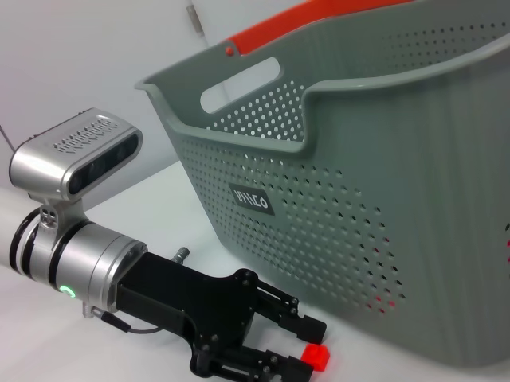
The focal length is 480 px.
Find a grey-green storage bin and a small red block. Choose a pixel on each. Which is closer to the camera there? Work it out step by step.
Grey-green storage bin: pixel (381, 179), depth ≈ 24.4 cm
Small red block: pixel (315, 354), depth ≈ 34.4 cm
Compare the depths: 24.4 < 34.4
Closer: grey-green storage bin
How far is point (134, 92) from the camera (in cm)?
82.6
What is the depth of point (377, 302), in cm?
31.1
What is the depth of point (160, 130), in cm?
86.3
